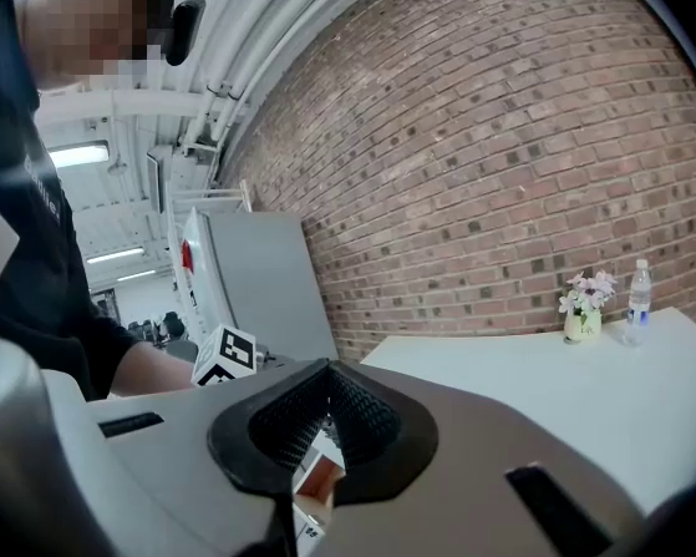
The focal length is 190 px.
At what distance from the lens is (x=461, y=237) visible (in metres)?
0.60

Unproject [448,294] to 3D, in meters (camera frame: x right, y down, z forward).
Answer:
(0.384, 0.065, 0.683)

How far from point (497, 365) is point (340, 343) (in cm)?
83.5

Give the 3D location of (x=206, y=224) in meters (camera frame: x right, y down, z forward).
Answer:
(-0.550, -0.203, 0.601)

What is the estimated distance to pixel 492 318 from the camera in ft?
1.97

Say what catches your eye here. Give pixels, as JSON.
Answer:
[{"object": "bottle", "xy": [639, 289]}]

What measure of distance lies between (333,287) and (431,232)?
0.59m

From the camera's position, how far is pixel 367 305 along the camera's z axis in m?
0.93

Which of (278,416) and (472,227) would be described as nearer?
(278,416)

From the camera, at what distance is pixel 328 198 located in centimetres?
90.9

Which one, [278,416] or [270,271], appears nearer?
[278,416]

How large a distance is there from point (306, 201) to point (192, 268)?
699 mm

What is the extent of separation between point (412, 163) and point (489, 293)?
54.7cm

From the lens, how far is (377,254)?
0.83 metres

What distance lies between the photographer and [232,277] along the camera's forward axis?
26.56 inches

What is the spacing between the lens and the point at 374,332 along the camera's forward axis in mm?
948

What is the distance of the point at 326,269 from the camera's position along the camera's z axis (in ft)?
3.43

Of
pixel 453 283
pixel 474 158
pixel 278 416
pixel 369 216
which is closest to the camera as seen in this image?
pixel 278 416
